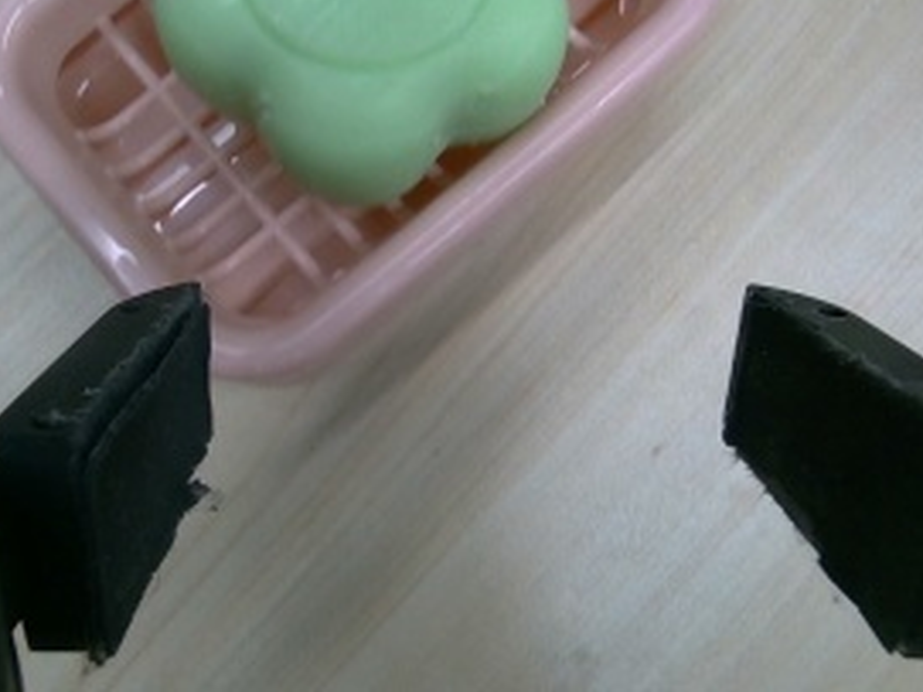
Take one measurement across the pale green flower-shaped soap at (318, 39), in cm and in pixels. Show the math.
Physical size ≈ 6.1 cm
Opposite edges: (165, 39), (563, 39)
Size in pixels = 563 - 165 = 398 px
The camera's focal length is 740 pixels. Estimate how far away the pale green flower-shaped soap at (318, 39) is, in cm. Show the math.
Distance from the camera = focal length * physical size / size in pixels = 740 * 6.1 / 398 = 11.3 cm
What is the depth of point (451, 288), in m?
0.155
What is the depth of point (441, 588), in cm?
14.9
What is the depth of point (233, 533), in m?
0.149
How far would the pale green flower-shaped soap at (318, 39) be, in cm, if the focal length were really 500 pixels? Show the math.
Distance from the camera = focal length * physical size / size in pixels = 500 * 6.1 / 398 = 7.7 cm
